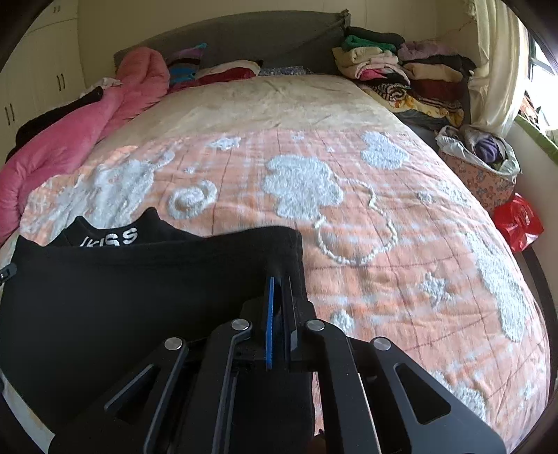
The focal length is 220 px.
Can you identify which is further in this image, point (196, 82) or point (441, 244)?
point (196, 82)

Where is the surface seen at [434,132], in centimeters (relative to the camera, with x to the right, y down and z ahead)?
(93.5, -57.7, 91.8)

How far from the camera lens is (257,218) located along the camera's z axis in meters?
0.205

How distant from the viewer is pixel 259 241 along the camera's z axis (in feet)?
0.478

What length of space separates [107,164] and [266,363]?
1.607ft

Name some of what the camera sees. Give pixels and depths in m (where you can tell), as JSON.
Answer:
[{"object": "red bag", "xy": [520, 227]}, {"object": "lettering", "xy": [108, 239], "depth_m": 0.170}]

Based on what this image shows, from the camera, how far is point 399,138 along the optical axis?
36.1 centimetres

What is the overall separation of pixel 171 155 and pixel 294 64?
1.482m

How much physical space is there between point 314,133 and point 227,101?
1.425ft

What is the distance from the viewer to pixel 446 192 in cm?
22.9

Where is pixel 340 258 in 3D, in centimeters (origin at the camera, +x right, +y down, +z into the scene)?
(5.2, 2.4, 16.7)

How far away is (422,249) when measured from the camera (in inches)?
6.67

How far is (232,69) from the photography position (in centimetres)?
111.3

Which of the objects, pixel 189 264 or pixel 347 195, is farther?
pixel 347 195

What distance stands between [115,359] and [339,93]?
915 millimetres

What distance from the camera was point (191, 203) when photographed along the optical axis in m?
0.228

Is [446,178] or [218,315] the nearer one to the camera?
[218,315]

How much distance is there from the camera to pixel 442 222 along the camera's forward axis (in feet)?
0.625
